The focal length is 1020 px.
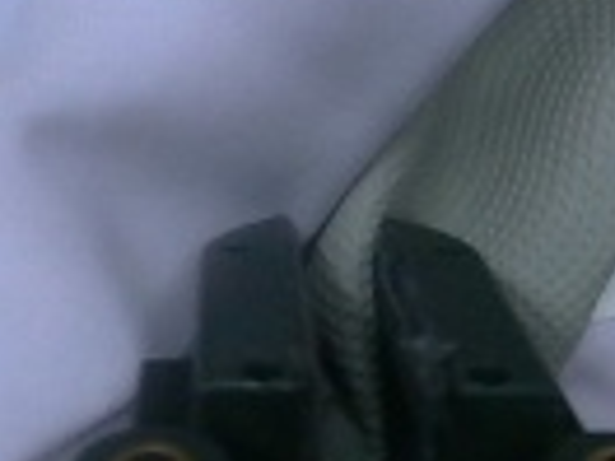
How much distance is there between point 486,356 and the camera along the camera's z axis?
0.080 meters

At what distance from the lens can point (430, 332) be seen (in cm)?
8.3

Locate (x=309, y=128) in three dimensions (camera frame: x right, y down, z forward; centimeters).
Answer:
(0.0, -0.9, 9.5)

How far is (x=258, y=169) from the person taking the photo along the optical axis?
0.309ft

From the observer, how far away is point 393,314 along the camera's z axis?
3.48 inches

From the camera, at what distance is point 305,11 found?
0.301 feet

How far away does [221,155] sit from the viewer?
0.303 feet

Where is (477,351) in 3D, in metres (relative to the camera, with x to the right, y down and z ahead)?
(0.013, 0.010, 0.081)

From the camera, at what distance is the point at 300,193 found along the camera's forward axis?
0.319 feet

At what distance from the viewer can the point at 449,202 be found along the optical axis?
0.336 ft

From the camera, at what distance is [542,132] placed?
0.103 m
